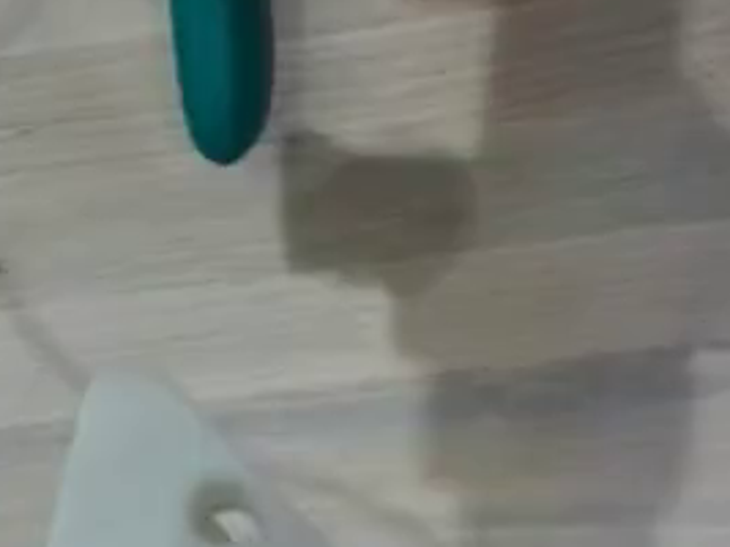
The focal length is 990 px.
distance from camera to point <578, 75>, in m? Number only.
0.356
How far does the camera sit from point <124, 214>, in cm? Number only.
37.3
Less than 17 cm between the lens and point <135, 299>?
No.
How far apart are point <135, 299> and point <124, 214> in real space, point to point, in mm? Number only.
32
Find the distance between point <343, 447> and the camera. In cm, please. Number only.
38.0
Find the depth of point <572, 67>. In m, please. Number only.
0.356
